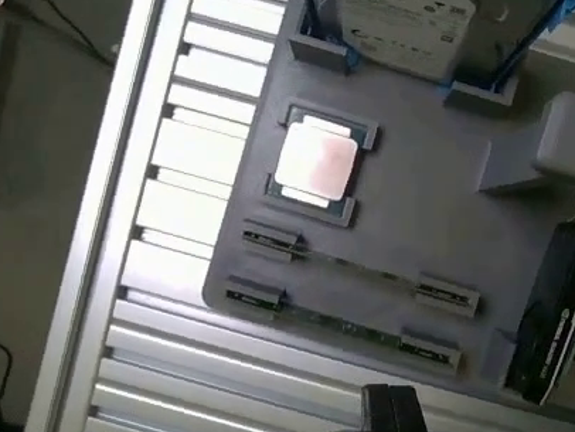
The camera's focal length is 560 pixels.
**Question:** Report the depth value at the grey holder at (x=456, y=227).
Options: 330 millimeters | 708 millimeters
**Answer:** 330 millimeters

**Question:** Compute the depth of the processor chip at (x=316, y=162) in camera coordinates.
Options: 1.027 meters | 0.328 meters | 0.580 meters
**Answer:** 0.328 meters

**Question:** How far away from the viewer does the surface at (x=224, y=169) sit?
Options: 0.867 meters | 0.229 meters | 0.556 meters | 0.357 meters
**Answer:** 0.357 meters

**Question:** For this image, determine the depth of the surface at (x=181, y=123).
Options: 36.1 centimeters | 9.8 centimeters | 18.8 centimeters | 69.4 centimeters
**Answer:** 36.1 centimeters

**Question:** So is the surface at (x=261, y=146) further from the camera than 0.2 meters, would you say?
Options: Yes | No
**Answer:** Yes

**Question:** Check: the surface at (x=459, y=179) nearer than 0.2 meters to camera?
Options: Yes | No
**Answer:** No

